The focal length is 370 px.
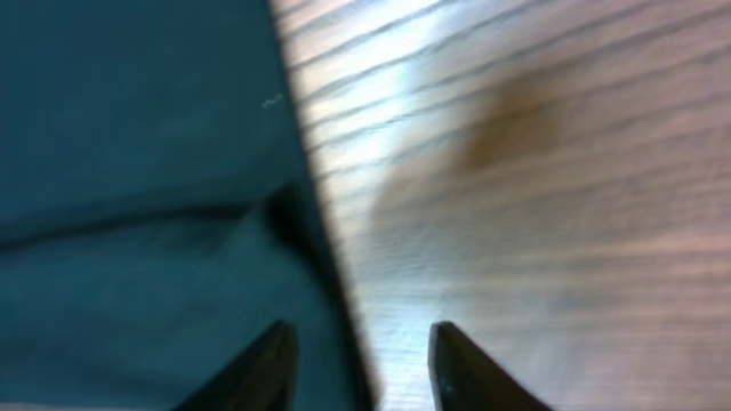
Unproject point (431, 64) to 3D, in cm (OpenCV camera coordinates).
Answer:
(2.2, -4.4, 11.7)

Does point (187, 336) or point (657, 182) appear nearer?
point (657, 182)

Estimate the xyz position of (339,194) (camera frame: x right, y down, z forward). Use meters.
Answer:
(-0.008, -0.004, 0.140)

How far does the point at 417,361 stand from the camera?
0.157 meters

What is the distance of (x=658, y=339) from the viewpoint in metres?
0.130

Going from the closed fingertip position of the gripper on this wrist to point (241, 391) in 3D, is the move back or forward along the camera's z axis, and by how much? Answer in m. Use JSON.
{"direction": "back", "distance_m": 0.036}

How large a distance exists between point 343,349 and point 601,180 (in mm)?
121

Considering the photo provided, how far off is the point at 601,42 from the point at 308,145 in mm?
97

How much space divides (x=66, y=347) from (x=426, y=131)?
236 mm

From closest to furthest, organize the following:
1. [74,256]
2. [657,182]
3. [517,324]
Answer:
[657,182] < [517,324] < [74,256]

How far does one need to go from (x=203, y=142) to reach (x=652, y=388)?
195mm

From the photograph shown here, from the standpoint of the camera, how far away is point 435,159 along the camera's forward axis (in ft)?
0.417

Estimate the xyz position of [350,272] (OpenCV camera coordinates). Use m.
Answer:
(-0.005, 0.028, 0.150)

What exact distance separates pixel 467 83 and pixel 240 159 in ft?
0.288

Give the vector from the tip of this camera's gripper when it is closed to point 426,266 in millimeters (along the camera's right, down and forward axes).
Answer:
(25, -11, 47)

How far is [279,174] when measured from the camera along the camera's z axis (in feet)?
0.468

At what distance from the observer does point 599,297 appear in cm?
13.0

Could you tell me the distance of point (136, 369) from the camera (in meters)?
0.203

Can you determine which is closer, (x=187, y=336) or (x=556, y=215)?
(x=556, y=215)

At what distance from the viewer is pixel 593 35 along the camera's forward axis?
105mm

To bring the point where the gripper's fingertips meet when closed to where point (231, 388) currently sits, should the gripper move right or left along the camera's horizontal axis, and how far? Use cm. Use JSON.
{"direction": "left", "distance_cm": 2.1}

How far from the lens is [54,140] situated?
0.163 m

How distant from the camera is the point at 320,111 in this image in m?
0.131

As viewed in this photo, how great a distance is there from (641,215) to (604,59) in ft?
0.166

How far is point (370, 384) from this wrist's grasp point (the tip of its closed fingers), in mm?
87

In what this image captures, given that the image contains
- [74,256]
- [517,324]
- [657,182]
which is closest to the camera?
[657,182]
